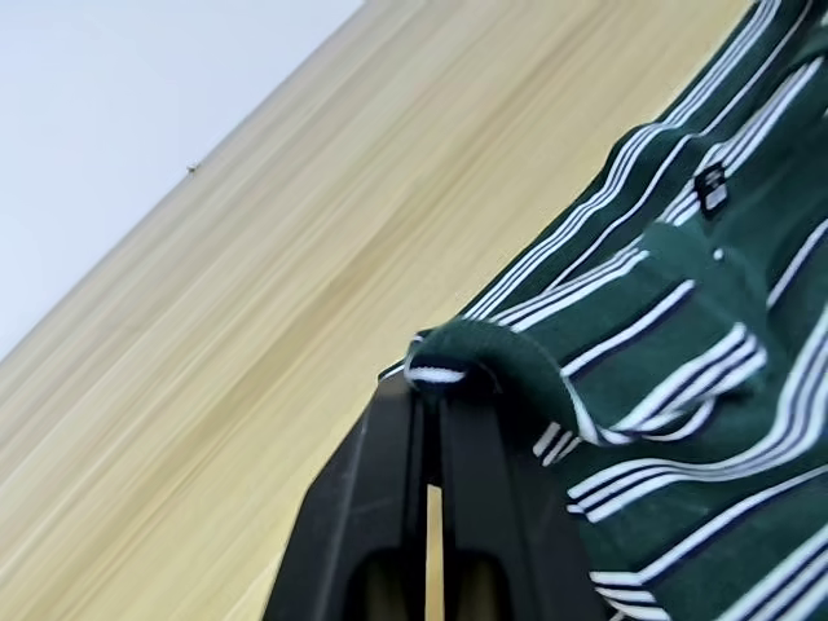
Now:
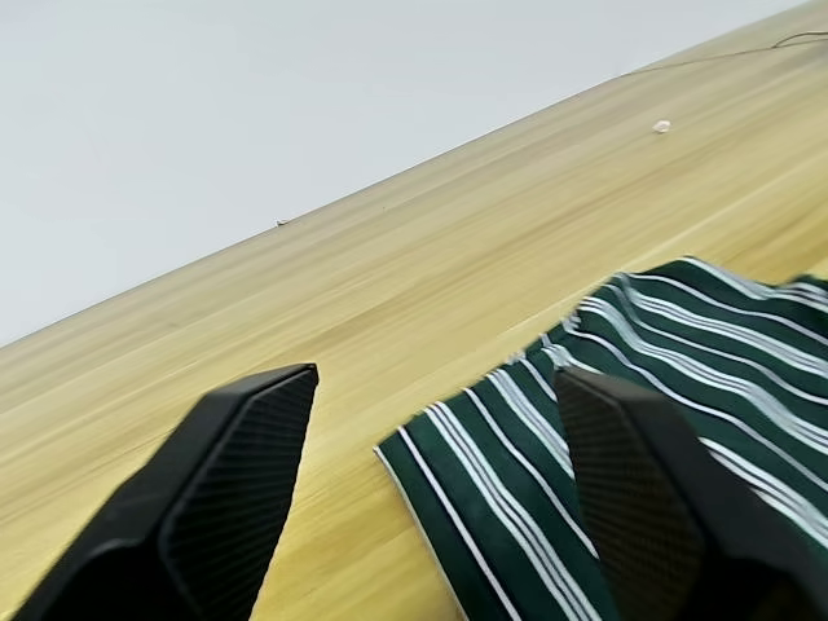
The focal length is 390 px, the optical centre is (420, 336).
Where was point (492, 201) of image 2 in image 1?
[448, 61]
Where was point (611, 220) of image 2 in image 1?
[614, 44]
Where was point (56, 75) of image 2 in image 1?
out of view
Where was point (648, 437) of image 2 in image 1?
on the gripper
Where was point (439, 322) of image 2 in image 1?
[463, 235]
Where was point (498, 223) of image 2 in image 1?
[472, 87]
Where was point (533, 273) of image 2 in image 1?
[550, 139]
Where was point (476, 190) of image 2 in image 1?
[420, 53]
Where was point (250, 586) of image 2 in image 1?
on the gripper
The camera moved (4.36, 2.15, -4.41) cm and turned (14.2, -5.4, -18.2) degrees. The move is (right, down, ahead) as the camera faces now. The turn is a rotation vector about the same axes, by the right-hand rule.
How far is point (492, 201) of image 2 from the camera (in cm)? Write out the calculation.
Same point in image 1: (448, 61)
Lens distortion: small
Corrected for the turn = (448, 61) rotated by (-14.2, 5.4, 18.2) degrees = (541, 206)
Disparity in x = 541 - 492 = 49 px
Pixels from centre = 541 - 420 = 121 px
Depth = (focal length × move right - pixels from centre × move ahead) / disparity = (390 × 4.36 - 121 × (-4.41)) / 49 = (1700.4 - (-533.61)) / 49 = 2234.01 / 49 = 45.6 cm
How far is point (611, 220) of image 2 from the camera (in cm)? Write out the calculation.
Same point in image 1: (614, 44)
Lens distortion: small
Corrected for the turn = (614, 44) rotated by (-14.2, 5.4, 18.2) degrees = (698, 232)
Disparity in x = 698 - 611 = 87 px
Pixels from centre = 698 - 420 = 278 px
Depth = (focal length × move right - pixels from centre × move ahead) / disparity = (390 × 4.36 - 278 × (-4.41)) / 87 = (1700.4 - (-1225.98)) / 87 = 2926.38 / 87 = 33.6 cm
